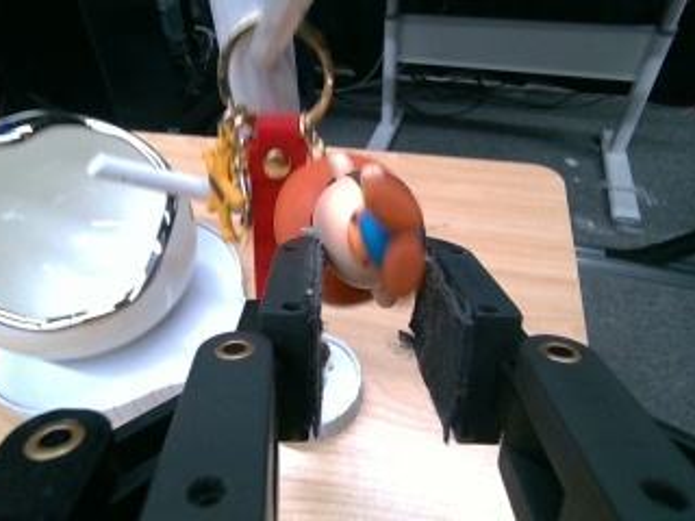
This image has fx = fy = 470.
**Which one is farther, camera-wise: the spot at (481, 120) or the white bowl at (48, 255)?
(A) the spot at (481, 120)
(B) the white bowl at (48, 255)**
A

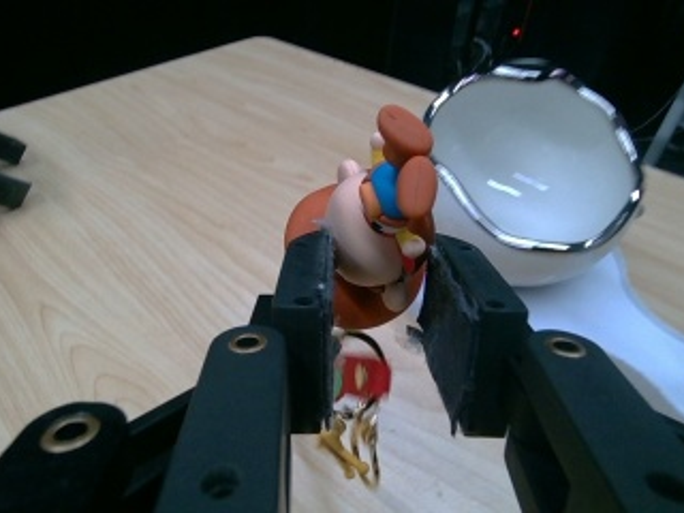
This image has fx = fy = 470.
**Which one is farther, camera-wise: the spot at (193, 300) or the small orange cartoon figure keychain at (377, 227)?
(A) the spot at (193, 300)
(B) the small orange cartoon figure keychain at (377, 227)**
A

